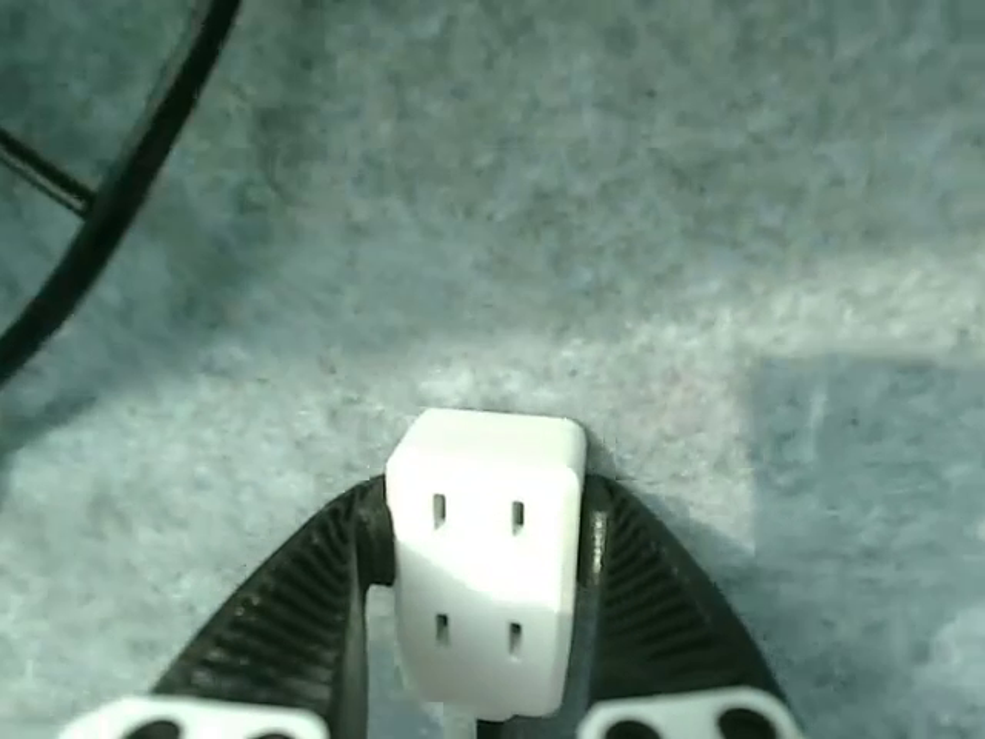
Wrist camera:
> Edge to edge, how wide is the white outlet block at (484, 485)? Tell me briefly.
The real width of the white outlet block at (484, 485) is roughly 2.7 centimetres.
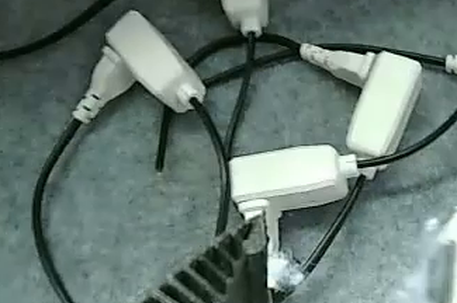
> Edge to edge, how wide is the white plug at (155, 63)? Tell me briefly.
The real width of the white plug at (155, 63) is roughly 2.2 centimetres.
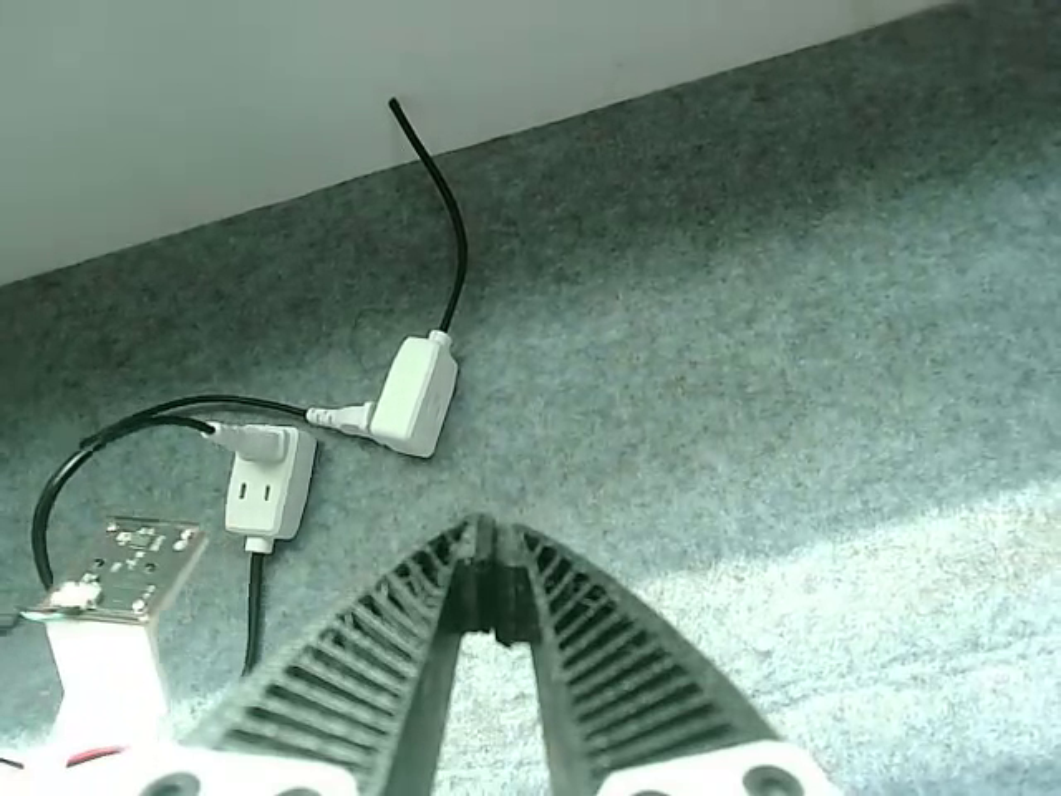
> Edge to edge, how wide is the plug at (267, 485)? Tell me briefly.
The real width of the plug at (267, 485) is roughly 3.4 centimetres.
